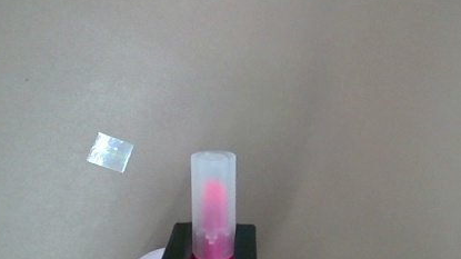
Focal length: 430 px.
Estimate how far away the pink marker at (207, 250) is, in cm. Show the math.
Real span ≈ 1.3 cm
Opposite edges: (193, 250), (232, 250)
Apparent span = 232 - 193 = 39 px
Distance = focal length * real span / apparent span = 430 * 1.3 / 39 = 14.3 cm
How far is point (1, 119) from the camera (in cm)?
32.9
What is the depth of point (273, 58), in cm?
38.8
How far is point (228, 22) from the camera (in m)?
0.385
